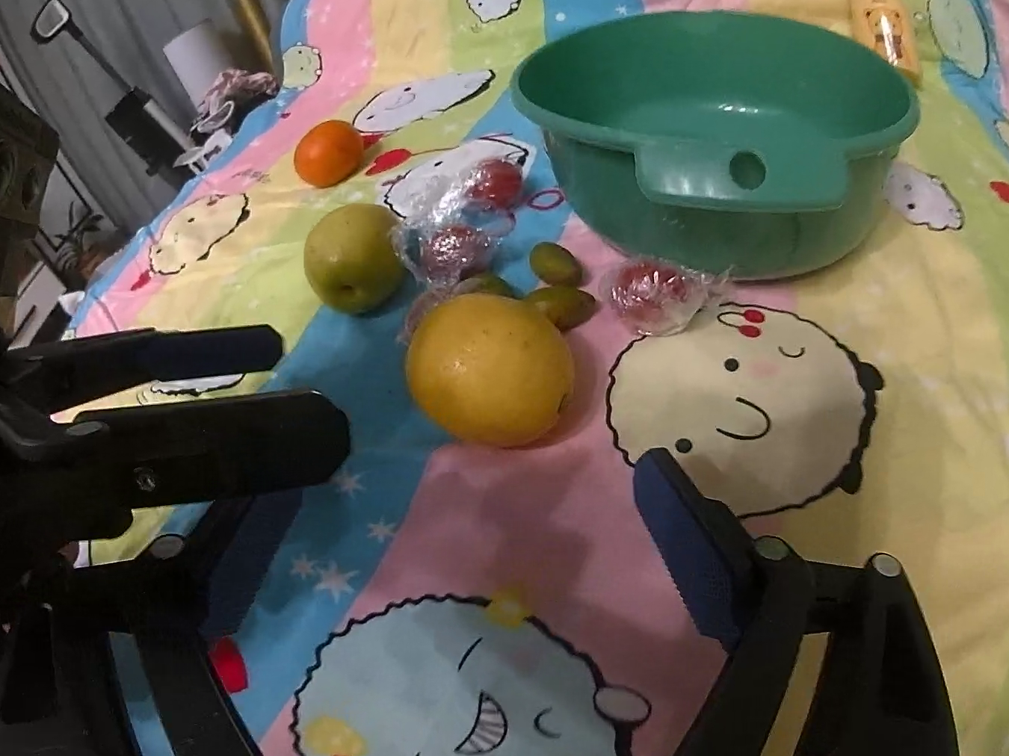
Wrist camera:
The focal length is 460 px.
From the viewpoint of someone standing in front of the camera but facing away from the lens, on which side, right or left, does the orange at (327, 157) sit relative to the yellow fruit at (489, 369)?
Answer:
Left
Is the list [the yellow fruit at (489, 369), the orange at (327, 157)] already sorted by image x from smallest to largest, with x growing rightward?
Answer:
No
